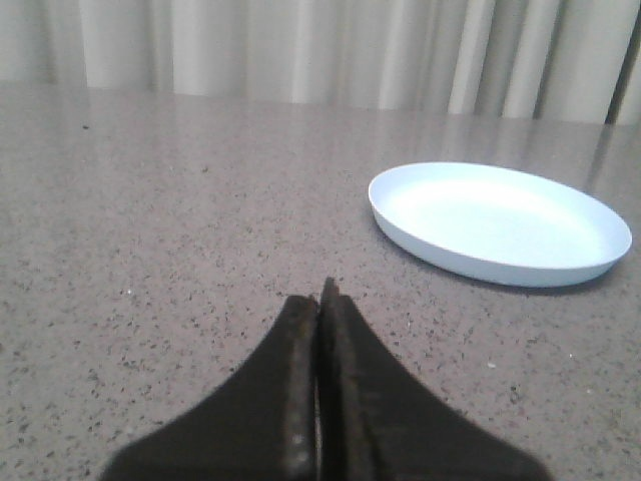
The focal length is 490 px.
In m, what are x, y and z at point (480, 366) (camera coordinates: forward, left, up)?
(0.234, -0.075, -0.070)

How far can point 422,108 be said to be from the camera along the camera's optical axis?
30.08 inches

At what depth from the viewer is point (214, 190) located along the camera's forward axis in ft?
1.33

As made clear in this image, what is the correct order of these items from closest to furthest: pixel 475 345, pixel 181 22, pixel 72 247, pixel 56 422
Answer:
pixel 56 422
pixel 475 345
pixel 72 247
pixel 181 22

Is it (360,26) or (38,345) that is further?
(360,26)

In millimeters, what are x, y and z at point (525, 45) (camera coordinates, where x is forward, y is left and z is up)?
(718, -296, 250)

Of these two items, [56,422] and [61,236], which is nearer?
[56,422]

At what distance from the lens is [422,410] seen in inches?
2.84

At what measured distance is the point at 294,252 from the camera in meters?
0.32

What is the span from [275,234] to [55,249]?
0.14 metres

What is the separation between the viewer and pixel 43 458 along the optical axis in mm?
174

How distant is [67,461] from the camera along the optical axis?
17.4cm

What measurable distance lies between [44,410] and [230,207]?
20.6 centimetres

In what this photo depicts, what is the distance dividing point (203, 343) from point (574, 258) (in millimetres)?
257

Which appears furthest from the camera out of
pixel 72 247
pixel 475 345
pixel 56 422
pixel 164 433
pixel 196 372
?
pixel 72 247

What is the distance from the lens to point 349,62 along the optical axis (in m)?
0.73

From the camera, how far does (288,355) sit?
88mm

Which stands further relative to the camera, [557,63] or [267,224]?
[557,63]

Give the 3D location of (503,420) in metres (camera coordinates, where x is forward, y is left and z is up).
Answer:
(0.205, -0.075, -0.084)

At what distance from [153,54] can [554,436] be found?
0.71 metres

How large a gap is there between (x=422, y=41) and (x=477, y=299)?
0.53 m

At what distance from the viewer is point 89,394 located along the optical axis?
0.20 meters

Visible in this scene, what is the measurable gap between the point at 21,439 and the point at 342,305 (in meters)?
0.15
